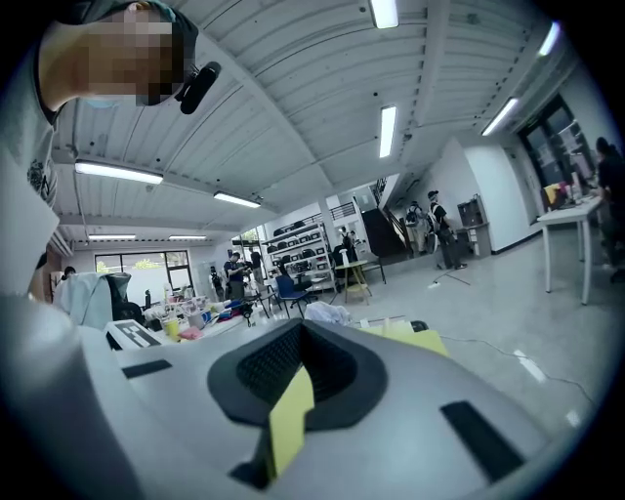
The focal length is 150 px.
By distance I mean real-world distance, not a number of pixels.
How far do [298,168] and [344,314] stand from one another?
280.0cm

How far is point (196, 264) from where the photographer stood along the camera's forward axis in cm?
437.4

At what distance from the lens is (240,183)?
2785 millimetres

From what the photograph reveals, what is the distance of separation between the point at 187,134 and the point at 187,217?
2659 millimetres

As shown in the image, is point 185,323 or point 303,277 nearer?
point 185,323

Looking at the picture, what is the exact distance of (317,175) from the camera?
3.24 metres

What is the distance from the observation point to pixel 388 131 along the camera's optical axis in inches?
62.61

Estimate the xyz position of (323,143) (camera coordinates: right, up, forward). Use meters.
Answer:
(0.340, 1.863, 2.226)

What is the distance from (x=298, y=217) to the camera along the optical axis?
5210 millimetres

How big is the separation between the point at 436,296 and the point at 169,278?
684.5 cm

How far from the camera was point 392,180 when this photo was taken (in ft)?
13.43

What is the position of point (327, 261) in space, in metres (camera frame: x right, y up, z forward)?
(0.587, -0.291, 3.662)

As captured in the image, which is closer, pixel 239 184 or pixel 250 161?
pixel 250 161

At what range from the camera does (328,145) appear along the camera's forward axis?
7.607 feet

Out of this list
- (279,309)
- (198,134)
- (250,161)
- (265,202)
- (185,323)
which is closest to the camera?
(185,323)

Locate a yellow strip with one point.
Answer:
(290, 414)

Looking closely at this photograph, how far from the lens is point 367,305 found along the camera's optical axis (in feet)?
7.37

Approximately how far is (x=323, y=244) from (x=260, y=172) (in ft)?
7.14
